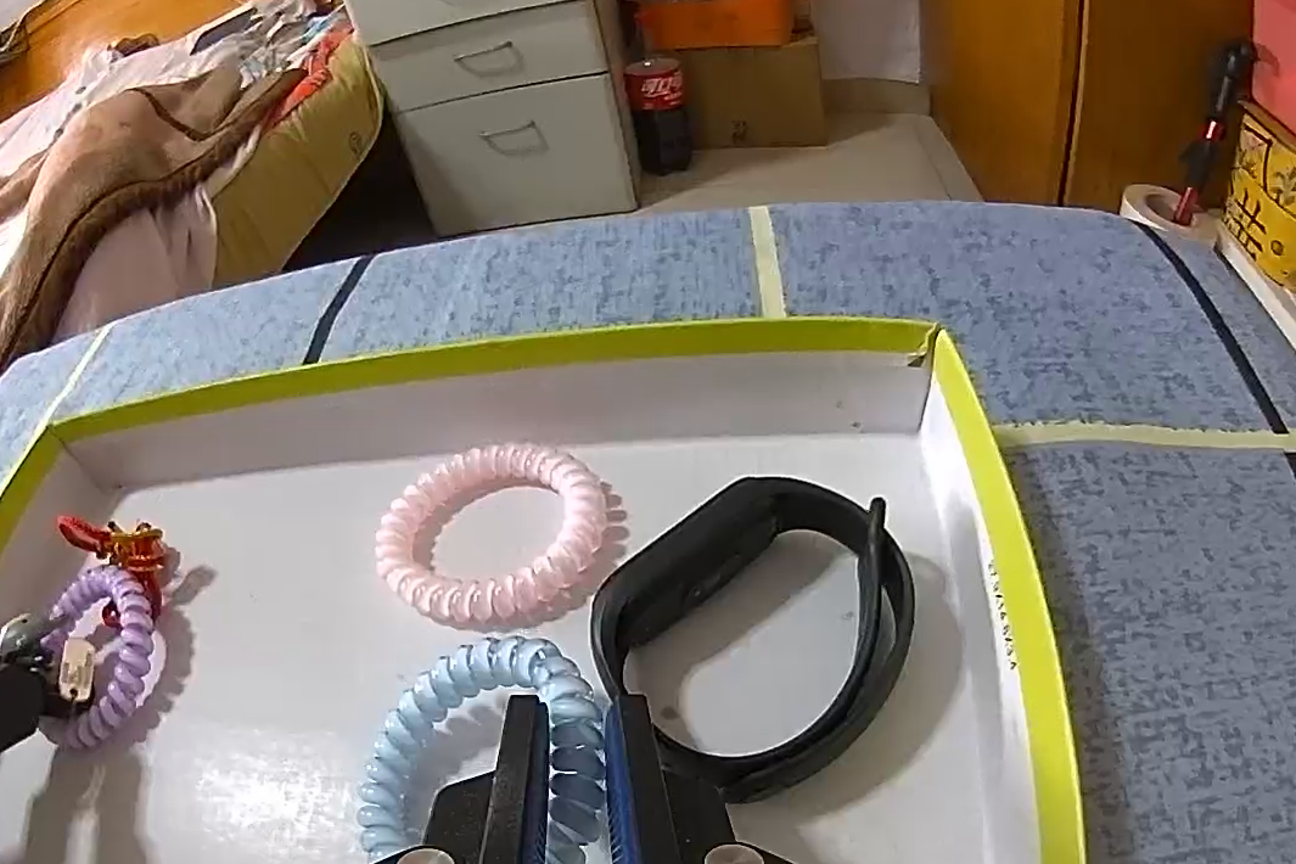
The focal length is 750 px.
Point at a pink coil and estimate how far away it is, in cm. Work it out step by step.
Position in the image: (463, 601)
Opposite edges: (417, 609), (570, 456)
Span in the image = √((570 - 417)² + (609 - 456)²) = 216 px
Actual span ≈ 5.0 cm
Distance = focal length × actual span / span in the image = 750 × 5.0 / 216 = 17.4 cm
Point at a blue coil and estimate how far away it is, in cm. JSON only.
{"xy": [497, 662], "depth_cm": 13.7}
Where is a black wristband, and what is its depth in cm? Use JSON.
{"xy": [672, 574], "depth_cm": 14.2}
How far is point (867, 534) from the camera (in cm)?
13.7
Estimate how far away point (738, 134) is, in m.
1.294
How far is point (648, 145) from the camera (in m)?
1.253
